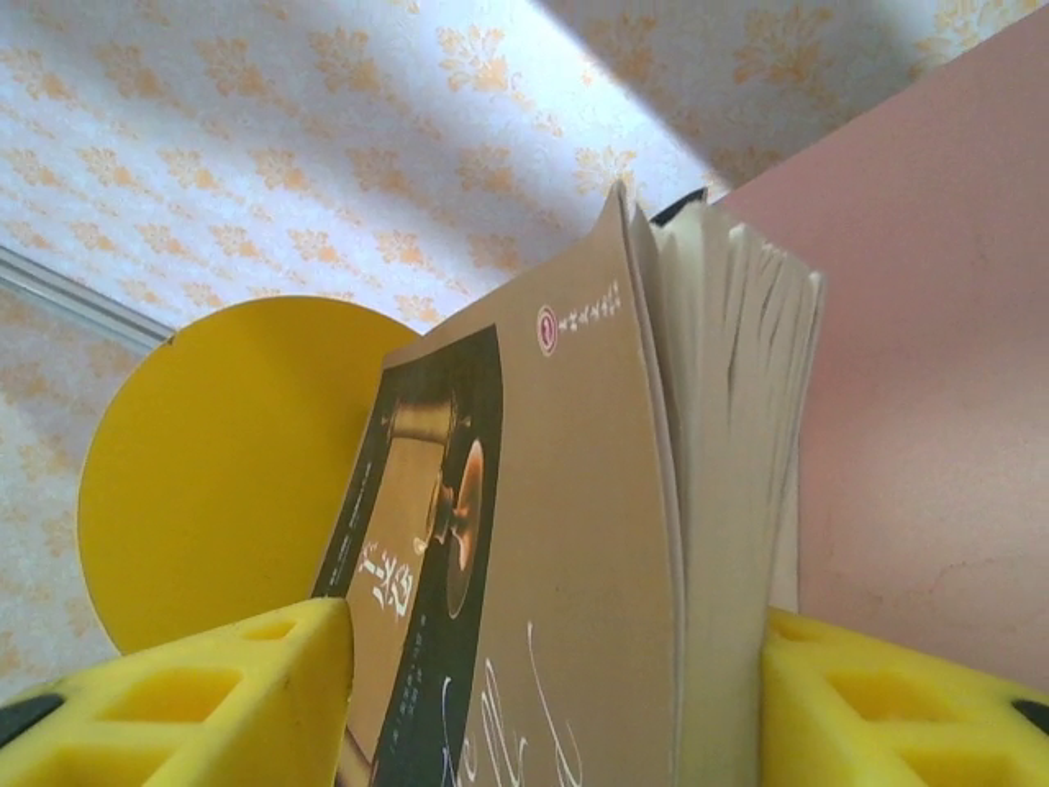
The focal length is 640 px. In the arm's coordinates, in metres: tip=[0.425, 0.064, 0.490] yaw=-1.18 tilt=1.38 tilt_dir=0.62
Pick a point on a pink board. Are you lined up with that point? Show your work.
Pink board: pixel (935, 328)
Spot straight below the gripper: (533, 629)
Offset right in the picture ~ 0.061 m
Offset up in the picture ~ 0.069 m
Picture right, in the arm's axes = (cos(yaw), sin(yaw)) = (cos(-1.18), sin(-1.18)) = (0.381, -0.925)
Picture up, in the arm's axes = (-sin(yaw), cos(yaw)) = (0.925, 0.381)
Move = offset right * picture right + offset up * picture up = 0.061 * (0.381, -0.925) + 0.069 * (0.925, 0.381) = (0.087, -0.030) m
Target = tip + move = (0.425, 0.064) + (0.087, -0.030) = (0.512, 0.034) m
Distance to move = sqrt(0.087**2 + (-0.030)**2) = 0.092 m
Lined up (within 0.02 m)? 0.092 >= 0.02, so no
